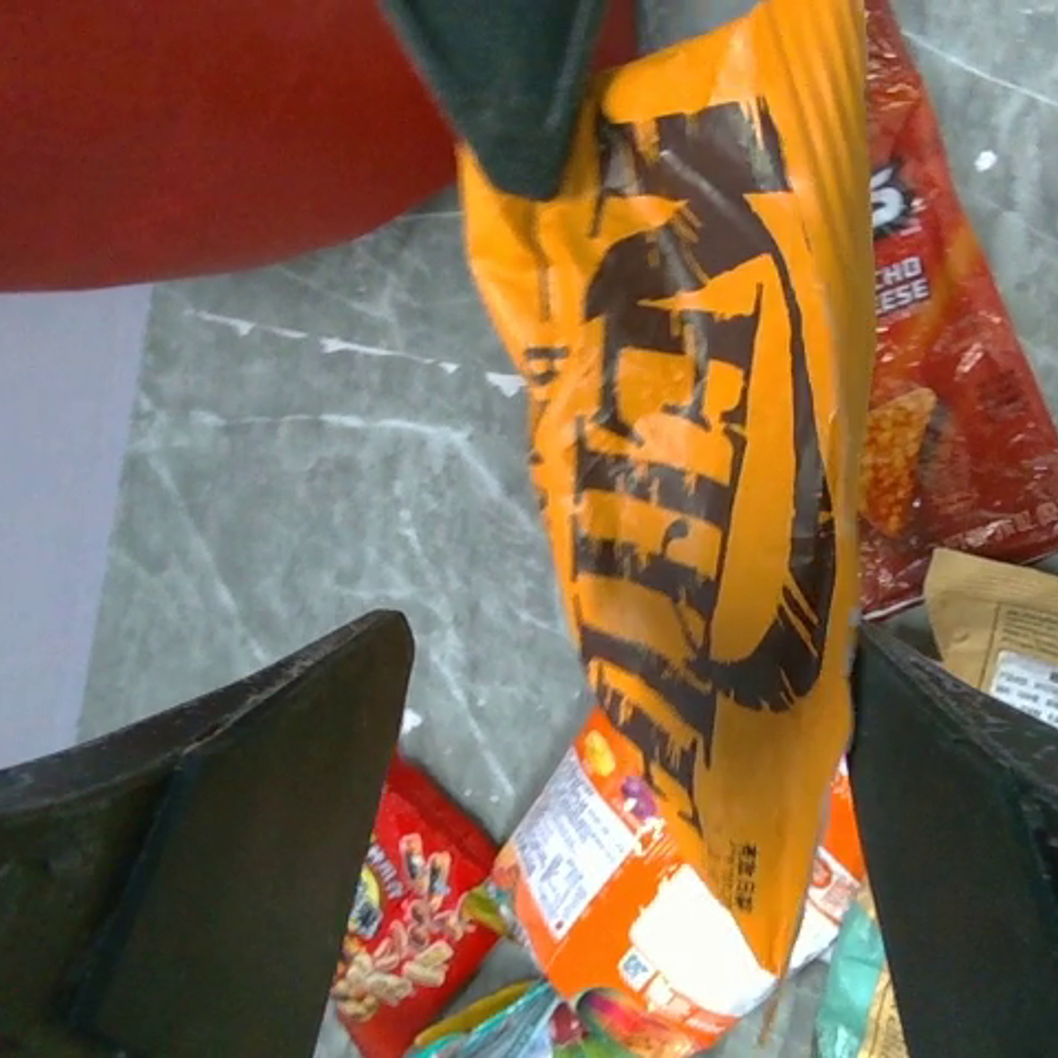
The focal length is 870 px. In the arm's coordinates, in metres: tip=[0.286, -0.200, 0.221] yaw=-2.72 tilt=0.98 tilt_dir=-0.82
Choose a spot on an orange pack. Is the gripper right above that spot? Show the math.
Orange pack: at (682, 309)
Spot straight below the gripper: (665, 642)
Gap right in the picture ≈ 0.008 m
Gap up in the picture ≈ 0.054 m
Picture right, in the arm's axes = (cos(yaw), sin(yaw)) = (cos(-2.72), sin(-2.72)) = (-0.912, -0.409)
Picture up, in the arm's axes = (-sin(yaw), cos(yaw)) = (0.409, -0.912)
Move = gap right × picture right + gap up × picture up = 0.008 × (-0.912, -0.409) + 0.054 × (0.409, -0.912) = (0.015, -0.053) m
New position = tip + move = (0.286, -0.200) + (0.015, -0.053) = (0.301, -0.253) m
Distance to move = √(0.015² + (-0.053)²) = 0.055 m
Lined up (within 0.02 m)? 0.055 ≥ 0.02, so no
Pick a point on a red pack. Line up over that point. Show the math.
Red pack: at (417, 942)
Spot straight below the gripper: (665, 642)
Gap right in the picture ≈ -0.219 m
Gap up in the picture ≈ -0.163 m
Picture right, in the arm's axes = (cos(yaw), sin(yaw)) = (cos(-2.72), sin(-2.72)) = (-0.912, -0.409)
Picture up, in the arm's axes = (-sin(yaw), cos(yaw)) = (0.409, -0.912)
Move = gap right × picture right + gap up × picture up = -0.219 × (-0.912, -0.409) + (-0.163) × (0.409, -0.912) = (0.133, 0.238) m
New position = tip + move = (0.286, -0.200) + (0.133, 0.238) = (0.419, 0.038) m
Distance to move = √(0.133² + 0.238²) = 0.273 m
Lined up already (within 0.02 m)? 0.273 ≥ 0.02, so no
